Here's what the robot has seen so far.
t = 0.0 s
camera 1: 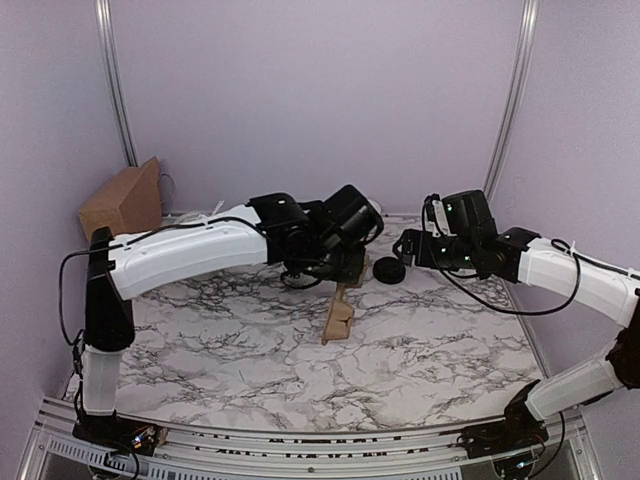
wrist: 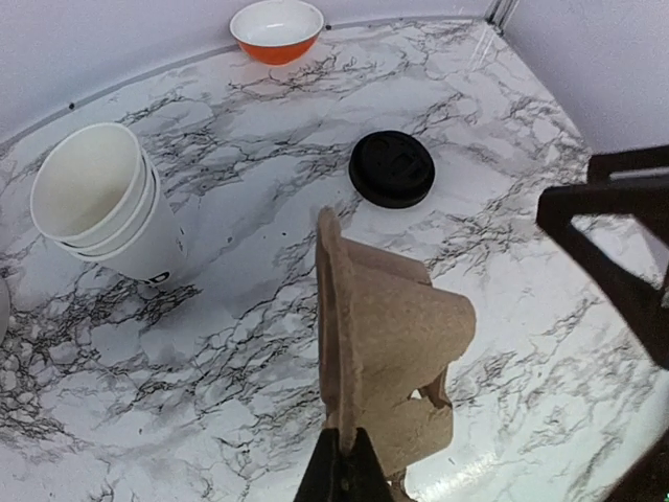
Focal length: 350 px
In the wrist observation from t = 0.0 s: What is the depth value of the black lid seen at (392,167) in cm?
33.8 cm.
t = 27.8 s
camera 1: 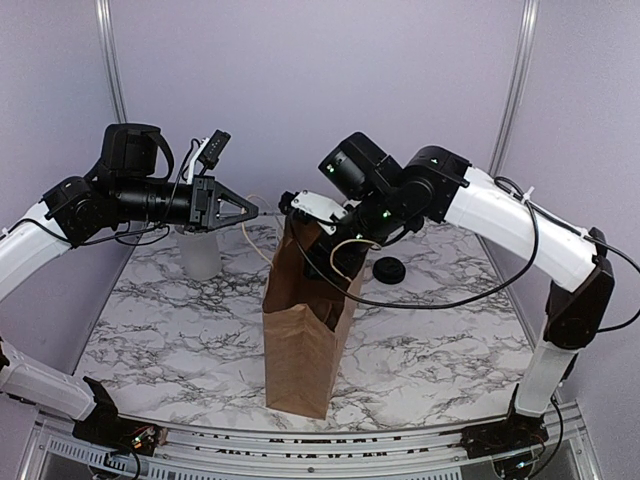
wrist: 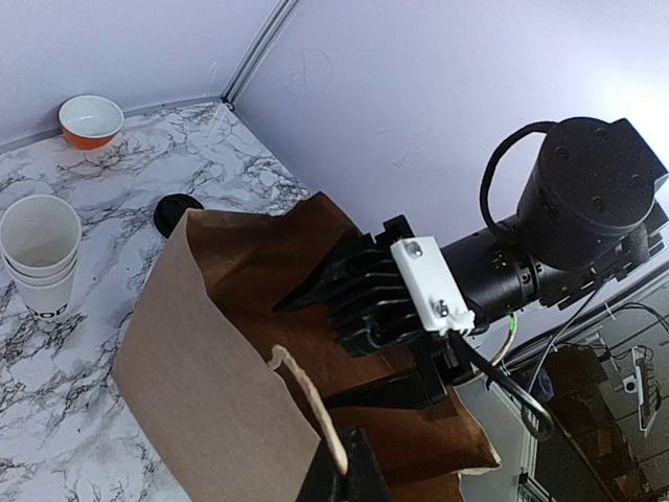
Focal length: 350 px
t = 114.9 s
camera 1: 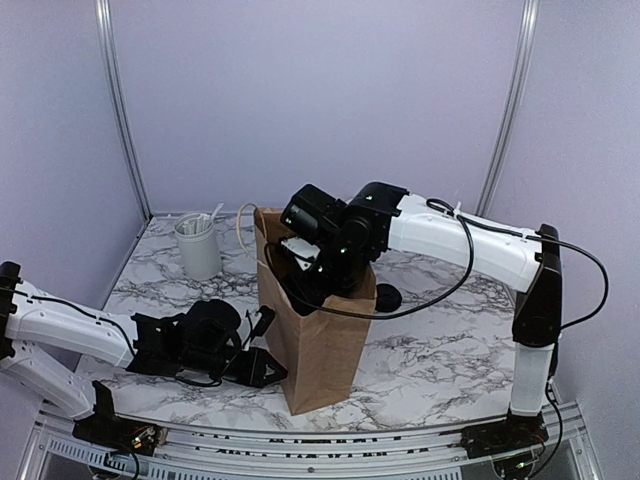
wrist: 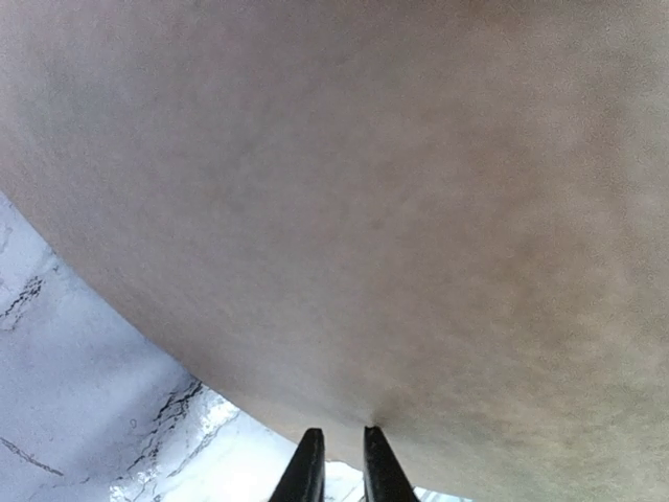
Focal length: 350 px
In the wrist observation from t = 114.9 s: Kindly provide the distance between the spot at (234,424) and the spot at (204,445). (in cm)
1.7 cm.
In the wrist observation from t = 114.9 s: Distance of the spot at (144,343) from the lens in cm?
12.5 cm.
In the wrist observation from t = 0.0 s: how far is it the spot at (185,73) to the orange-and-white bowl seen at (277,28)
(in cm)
13.7 cm.
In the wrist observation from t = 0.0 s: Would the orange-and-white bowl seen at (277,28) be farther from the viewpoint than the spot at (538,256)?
Yes.
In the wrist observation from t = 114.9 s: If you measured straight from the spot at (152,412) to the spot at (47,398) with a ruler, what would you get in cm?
4.5 cm.
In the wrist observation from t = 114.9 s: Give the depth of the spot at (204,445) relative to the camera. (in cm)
13.2 cm.
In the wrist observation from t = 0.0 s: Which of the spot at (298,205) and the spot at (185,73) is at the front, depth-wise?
The spot at (298,205).
